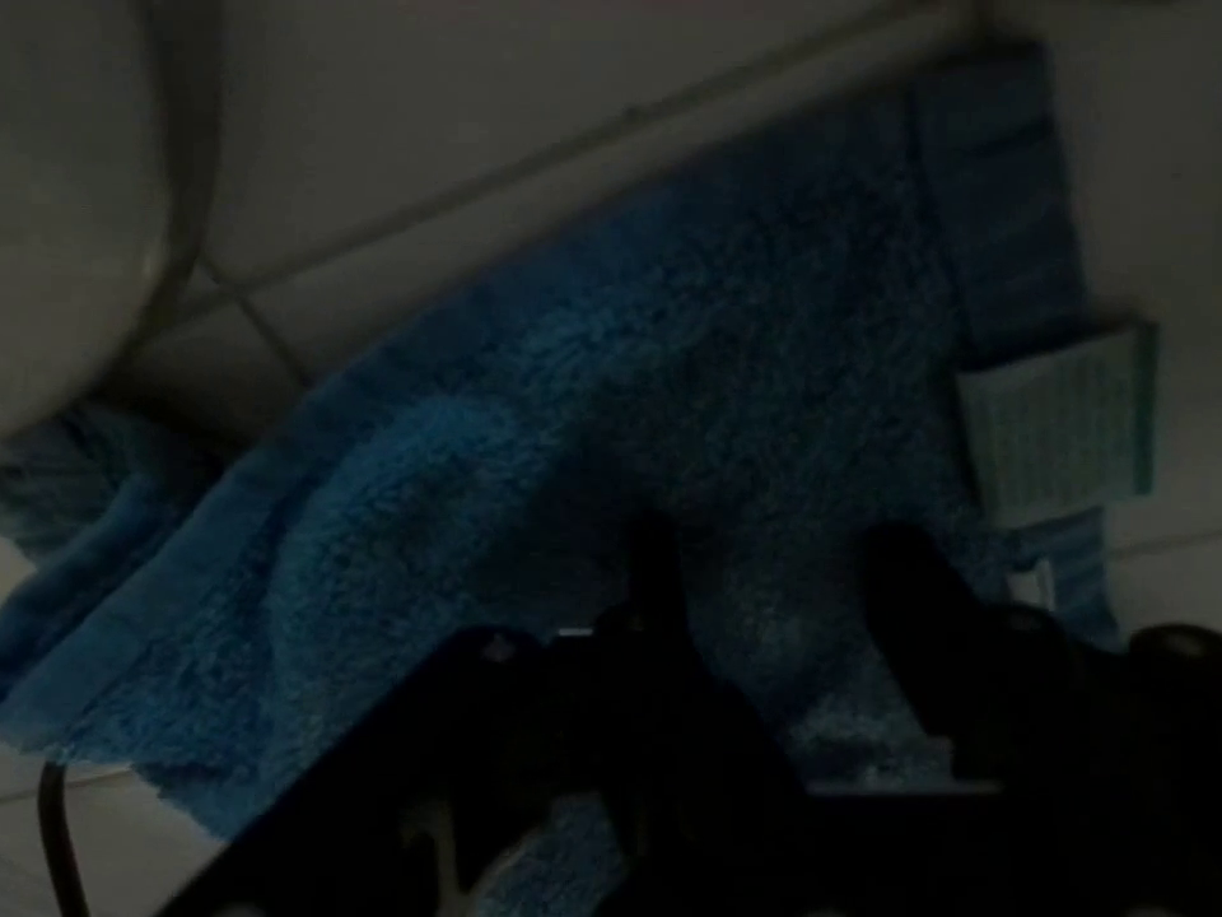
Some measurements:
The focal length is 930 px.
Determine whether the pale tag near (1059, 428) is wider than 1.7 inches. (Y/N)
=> N
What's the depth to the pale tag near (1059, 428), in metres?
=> 0.143 metres
